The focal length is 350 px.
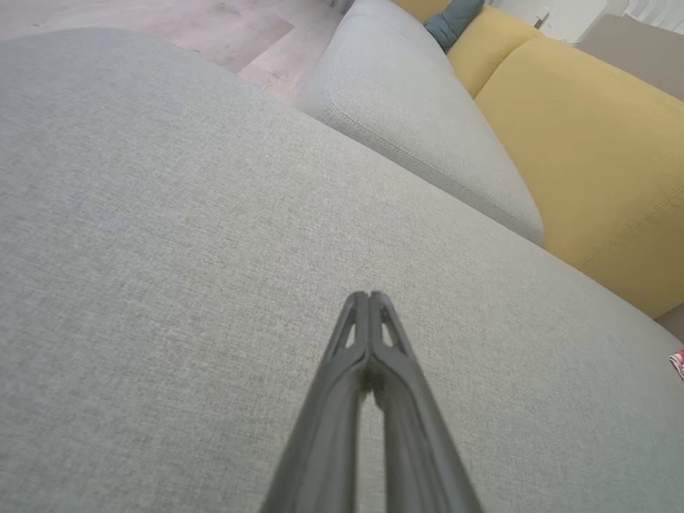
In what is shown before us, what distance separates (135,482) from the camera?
0.413ft

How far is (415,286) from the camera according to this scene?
0.262 metres

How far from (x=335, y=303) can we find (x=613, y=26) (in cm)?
185.3

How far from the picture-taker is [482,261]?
0.338m

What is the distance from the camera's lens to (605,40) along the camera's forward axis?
1338 millimetres

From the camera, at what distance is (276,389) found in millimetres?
167

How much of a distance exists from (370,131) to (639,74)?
3.856 ft

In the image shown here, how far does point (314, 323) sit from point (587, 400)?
0.244 meters

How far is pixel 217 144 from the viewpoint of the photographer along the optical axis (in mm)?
273

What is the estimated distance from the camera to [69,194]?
0.614 ft

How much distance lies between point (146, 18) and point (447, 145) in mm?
1195

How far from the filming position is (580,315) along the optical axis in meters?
0.364

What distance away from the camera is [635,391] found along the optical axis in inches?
12.33

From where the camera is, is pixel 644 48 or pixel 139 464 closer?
pixel 139 464

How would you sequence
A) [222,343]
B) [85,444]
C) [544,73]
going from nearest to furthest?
[85,444], [222,343], [544,73]

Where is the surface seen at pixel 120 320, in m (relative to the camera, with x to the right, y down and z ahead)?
(-0.097, 0.028, 0.157)

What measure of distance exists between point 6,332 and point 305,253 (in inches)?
5.76

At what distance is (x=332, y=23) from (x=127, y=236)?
3063 millimetres

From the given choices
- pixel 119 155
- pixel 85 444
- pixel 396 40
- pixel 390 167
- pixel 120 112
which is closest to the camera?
pixel 85 444

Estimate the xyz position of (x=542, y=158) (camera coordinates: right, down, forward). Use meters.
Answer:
(0.532, -0.261, 0.892)

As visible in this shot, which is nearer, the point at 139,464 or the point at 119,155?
the point at 139,464

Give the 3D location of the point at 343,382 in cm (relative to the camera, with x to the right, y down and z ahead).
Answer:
(0.0, 2.6, 7.0)
